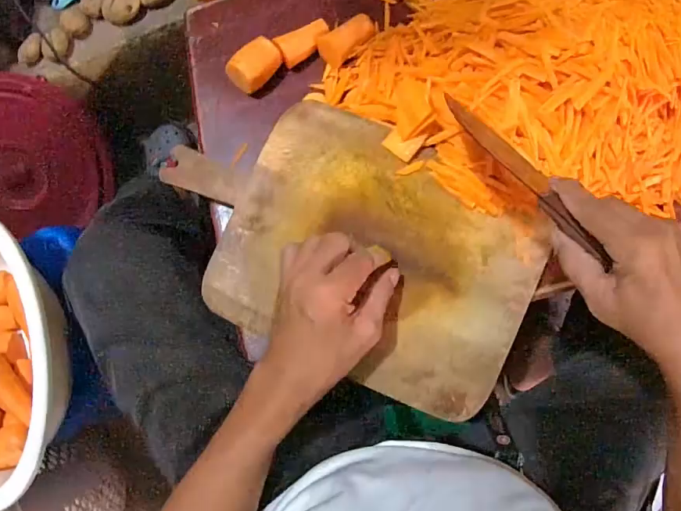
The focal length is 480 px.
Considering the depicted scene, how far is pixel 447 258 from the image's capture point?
44.6 centimetres

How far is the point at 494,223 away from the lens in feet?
1.451

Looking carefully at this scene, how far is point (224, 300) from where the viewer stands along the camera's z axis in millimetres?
447

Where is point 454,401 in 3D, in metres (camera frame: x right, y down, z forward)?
(0.105, 0.135, 0.422)

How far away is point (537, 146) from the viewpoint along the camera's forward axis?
40.8 cm

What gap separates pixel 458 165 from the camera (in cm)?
43.7

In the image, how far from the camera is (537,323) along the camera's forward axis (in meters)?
0.484

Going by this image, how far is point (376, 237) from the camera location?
0.450 metres

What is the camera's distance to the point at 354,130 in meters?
0.461

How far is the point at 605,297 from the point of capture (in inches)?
11.38
